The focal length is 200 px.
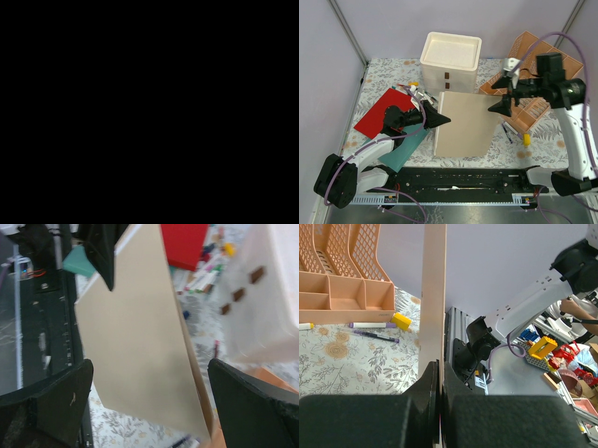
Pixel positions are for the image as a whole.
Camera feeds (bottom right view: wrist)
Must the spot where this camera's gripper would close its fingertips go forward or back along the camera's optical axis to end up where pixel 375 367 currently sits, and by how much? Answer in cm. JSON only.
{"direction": "forward", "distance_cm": 28.4}

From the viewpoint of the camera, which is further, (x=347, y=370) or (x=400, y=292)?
(x=400, y=292)

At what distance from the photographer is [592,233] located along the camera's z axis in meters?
0.389

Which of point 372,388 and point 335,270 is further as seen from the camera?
point 335,270

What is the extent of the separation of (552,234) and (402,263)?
0.534 m

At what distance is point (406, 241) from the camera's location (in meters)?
0.698

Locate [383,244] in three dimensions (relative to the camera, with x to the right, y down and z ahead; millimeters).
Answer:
(-229, -323, 704)

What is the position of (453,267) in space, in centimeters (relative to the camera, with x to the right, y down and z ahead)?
(1.8, -25.7, 75.2)

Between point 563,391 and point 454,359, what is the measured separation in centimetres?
54.7

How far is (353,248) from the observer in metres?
0.654

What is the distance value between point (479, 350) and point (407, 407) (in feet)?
1.567

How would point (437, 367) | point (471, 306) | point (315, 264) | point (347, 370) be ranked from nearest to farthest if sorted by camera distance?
1. point (437, 367)
2. point (347, 370)
3. point (315, 264)
4. point (471, 306)

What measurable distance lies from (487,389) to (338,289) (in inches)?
18.62

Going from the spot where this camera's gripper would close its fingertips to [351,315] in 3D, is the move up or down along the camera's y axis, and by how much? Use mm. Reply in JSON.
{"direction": "up", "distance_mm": 68}

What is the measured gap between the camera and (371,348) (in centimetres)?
46.2

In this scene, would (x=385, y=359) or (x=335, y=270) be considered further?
(x=335, y=270)

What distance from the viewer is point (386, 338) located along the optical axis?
502 millimetres

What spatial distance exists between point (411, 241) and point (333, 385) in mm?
548

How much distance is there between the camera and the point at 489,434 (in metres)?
0.030

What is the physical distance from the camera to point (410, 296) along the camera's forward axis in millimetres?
726

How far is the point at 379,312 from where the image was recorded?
1.671 feet

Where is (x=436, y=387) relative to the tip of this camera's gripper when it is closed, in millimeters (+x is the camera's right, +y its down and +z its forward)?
(0, 5, -51)

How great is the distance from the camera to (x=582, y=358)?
11.551 feet

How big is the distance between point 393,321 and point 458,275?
13.53 inches

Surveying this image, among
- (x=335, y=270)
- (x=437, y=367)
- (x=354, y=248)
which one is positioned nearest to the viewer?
(x=437, y=367)

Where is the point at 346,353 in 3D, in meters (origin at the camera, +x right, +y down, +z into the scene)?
(-0.215, 0.037, 0.418)

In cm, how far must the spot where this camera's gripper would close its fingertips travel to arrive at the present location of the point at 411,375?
34.0
